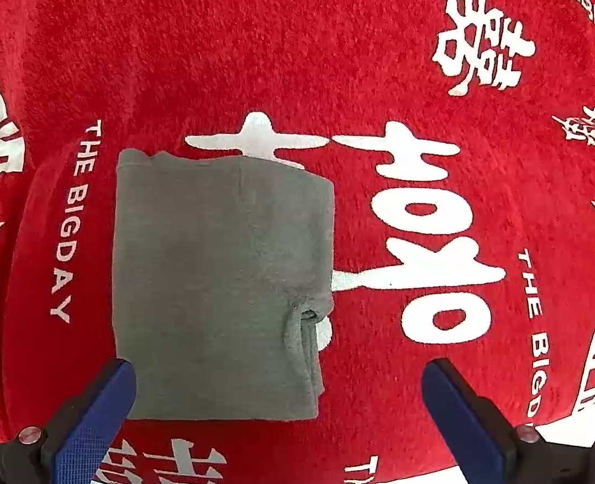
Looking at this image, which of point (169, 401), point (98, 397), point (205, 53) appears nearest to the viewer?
point (98, 397)

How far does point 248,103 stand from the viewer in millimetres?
444

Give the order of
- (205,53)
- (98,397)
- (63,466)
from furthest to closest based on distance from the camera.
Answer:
1. (205,53)
2. (98,397)
3. (63,466)

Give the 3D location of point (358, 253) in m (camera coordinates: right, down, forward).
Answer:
(0.071, 0.013, 0.391)

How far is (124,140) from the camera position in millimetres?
446

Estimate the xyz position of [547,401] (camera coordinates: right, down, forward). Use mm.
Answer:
(384, 231, 369)

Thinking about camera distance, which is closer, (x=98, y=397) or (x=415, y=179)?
(x=98, y=397)

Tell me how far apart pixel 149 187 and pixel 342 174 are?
0.237m

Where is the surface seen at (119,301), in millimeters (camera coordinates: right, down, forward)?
(-181, 59, 309)

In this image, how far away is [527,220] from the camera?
0.458 meters

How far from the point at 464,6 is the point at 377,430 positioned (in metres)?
0.537

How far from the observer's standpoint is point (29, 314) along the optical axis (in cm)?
35.2

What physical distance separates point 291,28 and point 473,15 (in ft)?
0.815

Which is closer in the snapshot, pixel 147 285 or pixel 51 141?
pixel 147 285

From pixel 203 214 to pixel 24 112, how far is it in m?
0.359

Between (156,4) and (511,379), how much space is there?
0.638 meters

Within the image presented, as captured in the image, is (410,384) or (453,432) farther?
(410,384)

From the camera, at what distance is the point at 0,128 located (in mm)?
404

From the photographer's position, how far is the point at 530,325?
38.6 cm

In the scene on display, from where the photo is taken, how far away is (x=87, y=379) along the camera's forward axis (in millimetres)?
327

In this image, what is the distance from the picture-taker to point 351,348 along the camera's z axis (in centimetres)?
35.4

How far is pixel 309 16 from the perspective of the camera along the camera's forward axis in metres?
0.339

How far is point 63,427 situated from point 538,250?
579mm
